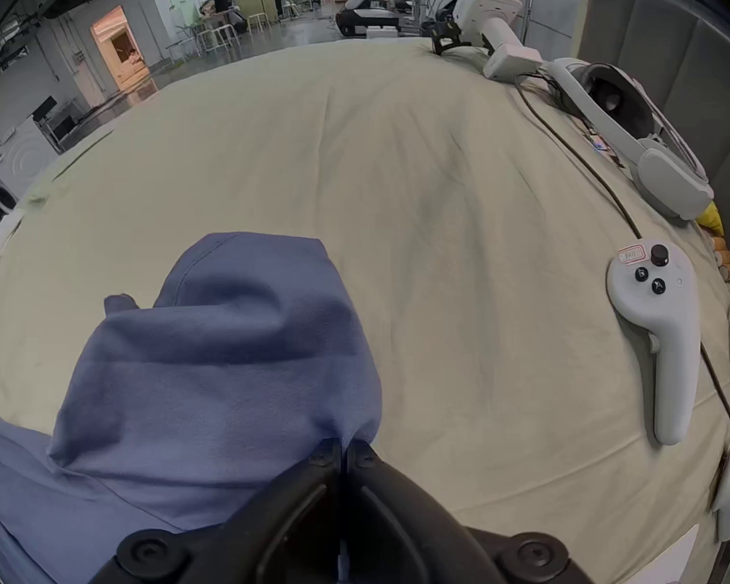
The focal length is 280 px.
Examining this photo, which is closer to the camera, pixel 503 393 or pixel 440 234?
pixel 503 393

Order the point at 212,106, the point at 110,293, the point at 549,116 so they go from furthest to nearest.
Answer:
the point at 212,106 > the point at 549,116 > the point at 110,293

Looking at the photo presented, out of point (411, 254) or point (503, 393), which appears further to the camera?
point (411, 254)

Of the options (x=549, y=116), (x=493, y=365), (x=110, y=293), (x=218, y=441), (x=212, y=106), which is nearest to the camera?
(x=218, y=441)

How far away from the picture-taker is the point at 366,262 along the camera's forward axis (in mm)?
142

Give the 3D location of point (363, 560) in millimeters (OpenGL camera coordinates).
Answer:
(1, -89, -62)

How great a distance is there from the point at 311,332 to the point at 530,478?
0.119m

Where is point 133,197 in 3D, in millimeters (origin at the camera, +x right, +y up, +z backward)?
(-220, 100, -194)

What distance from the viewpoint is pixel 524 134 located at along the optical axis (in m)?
0.215

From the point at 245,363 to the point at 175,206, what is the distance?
156 mm

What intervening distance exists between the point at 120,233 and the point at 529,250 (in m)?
0.308

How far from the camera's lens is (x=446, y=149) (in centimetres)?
19.3

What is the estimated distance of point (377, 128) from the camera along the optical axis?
210mm

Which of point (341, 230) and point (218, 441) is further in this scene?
point (341, 230)

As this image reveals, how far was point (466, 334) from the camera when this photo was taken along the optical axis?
0.402ft

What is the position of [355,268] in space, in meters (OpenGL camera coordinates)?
(-0.005, 0.012, -0.141)

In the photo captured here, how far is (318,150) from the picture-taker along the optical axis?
19.6 cm

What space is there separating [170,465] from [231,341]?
0.068m

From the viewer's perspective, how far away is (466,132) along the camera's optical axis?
0.683 ft

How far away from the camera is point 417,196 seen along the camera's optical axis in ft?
0.543

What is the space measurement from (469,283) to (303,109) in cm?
24.0

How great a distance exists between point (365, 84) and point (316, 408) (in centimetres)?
33.9

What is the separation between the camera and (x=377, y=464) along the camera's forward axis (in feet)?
0.255
